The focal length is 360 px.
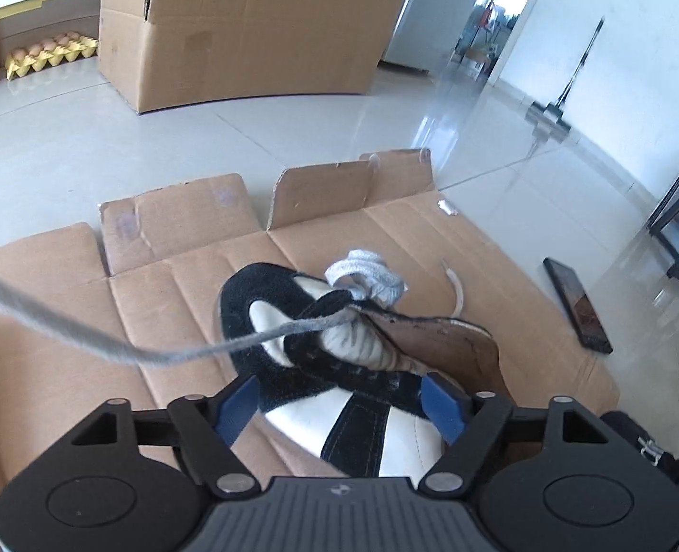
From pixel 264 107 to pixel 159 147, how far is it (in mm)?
239

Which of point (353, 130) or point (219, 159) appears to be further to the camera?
point (353, 130)

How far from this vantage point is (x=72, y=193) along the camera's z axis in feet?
0.967

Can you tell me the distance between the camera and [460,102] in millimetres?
1198

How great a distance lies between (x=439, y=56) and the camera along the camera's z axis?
4.452 feet

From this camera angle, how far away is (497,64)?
8.325ft

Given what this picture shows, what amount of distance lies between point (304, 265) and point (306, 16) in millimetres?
495

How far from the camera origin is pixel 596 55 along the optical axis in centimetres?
187.1

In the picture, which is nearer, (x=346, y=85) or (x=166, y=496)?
(x=166, y=496)

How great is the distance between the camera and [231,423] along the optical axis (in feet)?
0.331

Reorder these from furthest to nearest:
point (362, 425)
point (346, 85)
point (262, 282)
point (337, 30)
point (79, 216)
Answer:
point (346, 85) > point (337, 30) > point (79, 216) > point (262, 282) > point (362, 425)

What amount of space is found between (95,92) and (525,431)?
75.4cm

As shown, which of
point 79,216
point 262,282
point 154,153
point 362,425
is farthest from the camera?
point 154,153

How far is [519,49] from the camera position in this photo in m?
2.341

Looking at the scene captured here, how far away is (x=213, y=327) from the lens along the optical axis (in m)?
0.242

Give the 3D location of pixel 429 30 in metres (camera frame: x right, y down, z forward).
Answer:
(0.364, -1.011, 1.167)

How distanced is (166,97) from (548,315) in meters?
0.624

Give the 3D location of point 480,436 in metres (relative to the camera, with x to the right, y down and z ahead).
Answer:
(0.033, 0.037, 0.072)

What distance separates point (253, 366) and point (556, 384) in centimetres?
30.2

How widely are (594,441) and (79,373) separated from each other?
26.4 centimetres

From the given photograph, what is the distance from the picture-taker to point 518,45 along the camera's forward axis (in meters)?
2.326

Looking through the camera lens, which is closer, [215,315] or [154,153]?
[215,315]

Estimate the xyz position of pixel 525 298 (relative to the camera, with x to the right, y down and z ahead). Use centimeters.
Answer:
(22.5, 2.6, 38.9)
